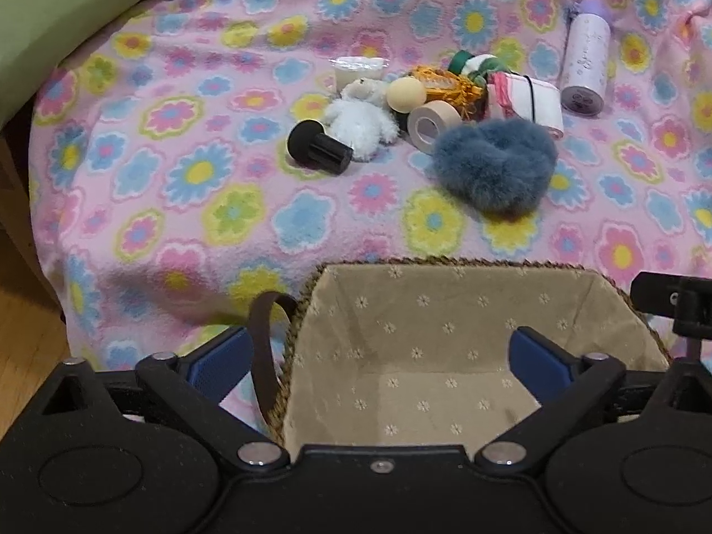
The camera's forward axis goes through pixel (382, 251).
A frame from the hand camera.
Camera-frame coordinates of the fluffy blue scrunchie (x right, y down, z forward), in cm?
(8.6, -5.1, 30.2)
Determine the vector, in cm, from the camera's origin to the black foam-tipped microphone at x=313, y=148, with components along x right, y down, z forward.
(-6.0, -7.2, 34.2)
